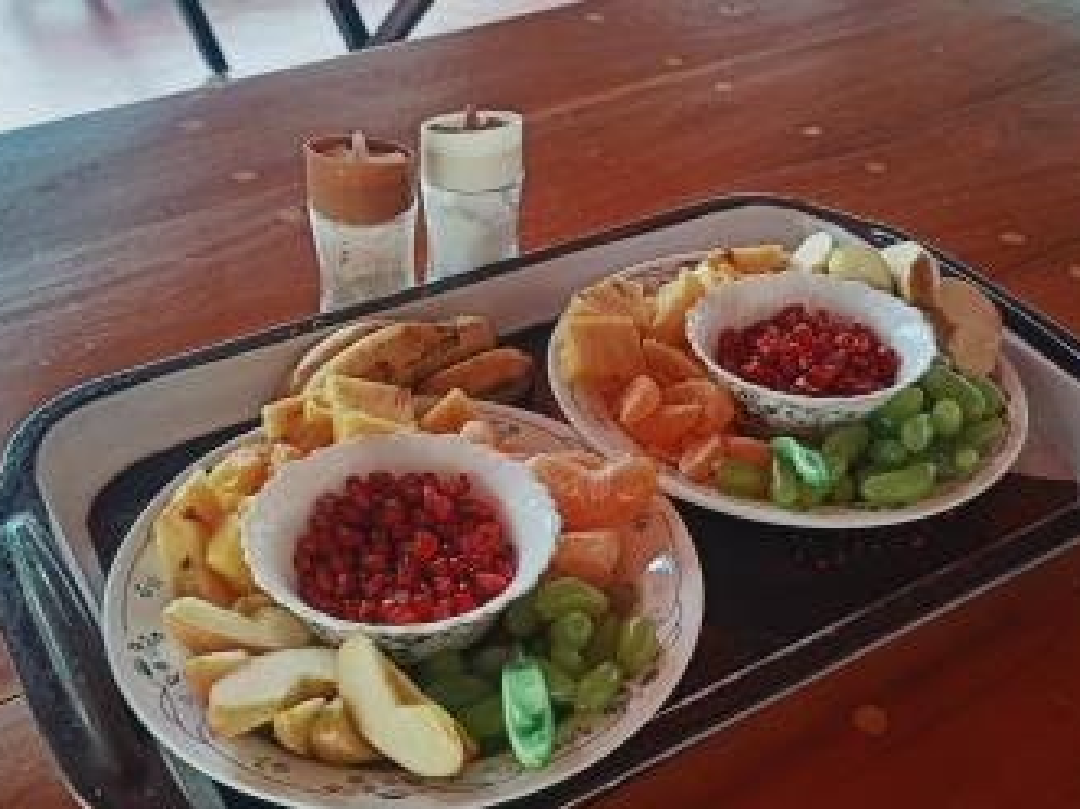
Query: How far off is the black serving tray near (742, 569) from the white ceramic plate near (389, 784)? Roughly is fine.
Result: Approximately 21 centimetres.
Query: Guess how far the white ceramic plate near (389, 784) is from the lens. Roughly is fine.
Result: The camera is 69 centimetres from the white ceramic plate near (389, 784).
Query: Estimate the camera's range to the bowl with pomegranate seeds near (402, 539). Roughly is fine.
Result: Around 77 centimetres.
